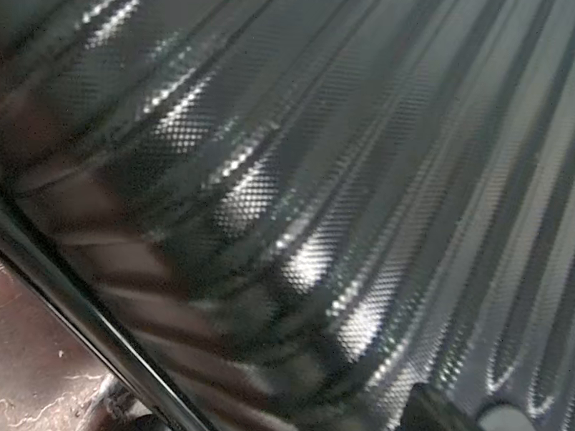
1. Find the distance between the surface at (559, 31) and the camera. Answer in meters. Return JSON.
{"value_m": 0.204}
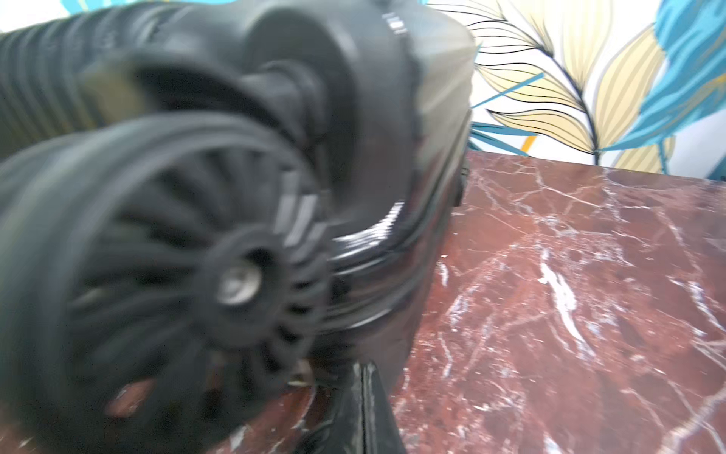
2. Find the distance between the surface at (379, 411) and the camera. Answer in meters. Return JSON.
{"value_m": 0.068}
